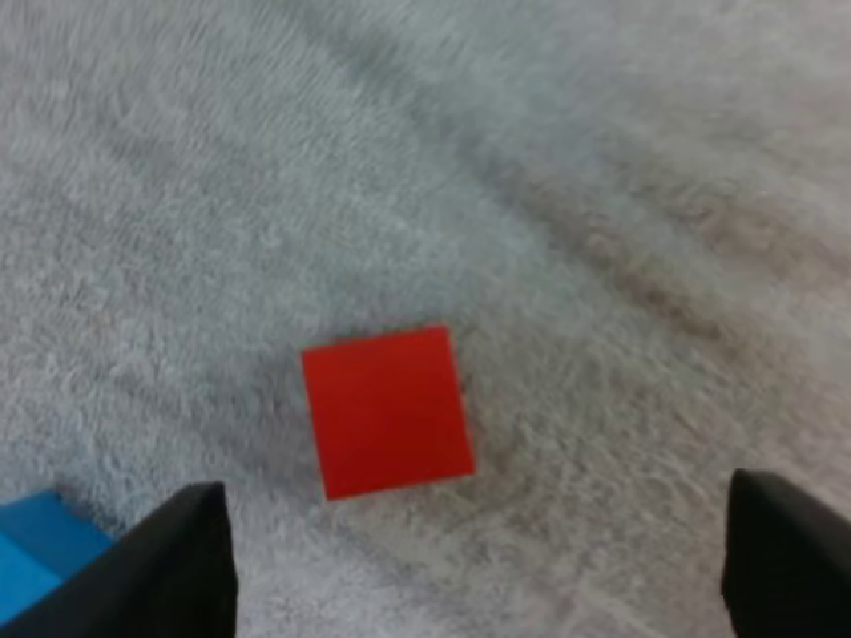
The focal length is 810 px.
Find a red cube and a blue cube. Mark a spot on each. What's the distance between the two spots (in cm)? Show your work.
Red cube: pixel (387, 414), depth ≈ 20.5 cm
Blue cube: pixel (40, 550), depth ≈ 20.6 cm
Difference across the image ≈ 9.4 cm
Depth difference = 20.6 - 20.5 = 0.1 cm
Total distance = √(difference across the image² + depth difference²) = √(9.4² + 0.1²) = 9.4 cm
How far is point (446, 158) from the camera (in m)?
0.247
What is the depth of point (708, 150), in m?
0.250
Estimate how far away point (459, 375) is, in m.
0.244
